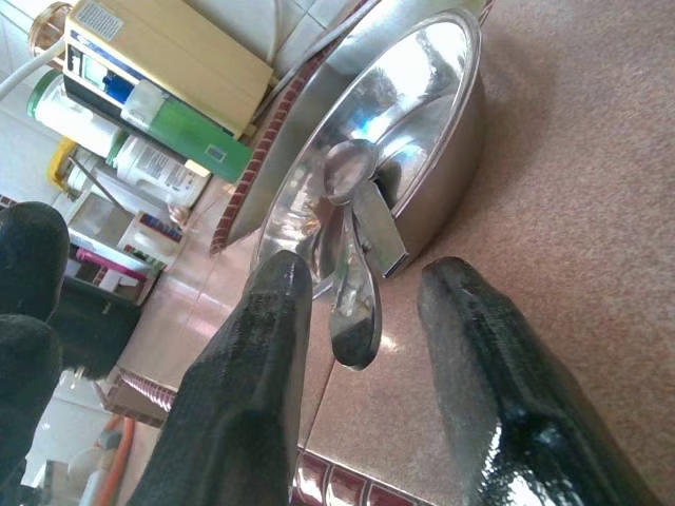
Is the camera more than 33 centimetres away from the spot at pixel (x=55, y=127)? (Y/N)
Y

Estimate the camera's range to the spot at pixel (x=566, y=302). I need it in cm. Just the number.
9.0

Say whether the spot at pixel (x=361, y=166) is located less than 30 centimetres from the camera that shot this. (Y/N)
Y

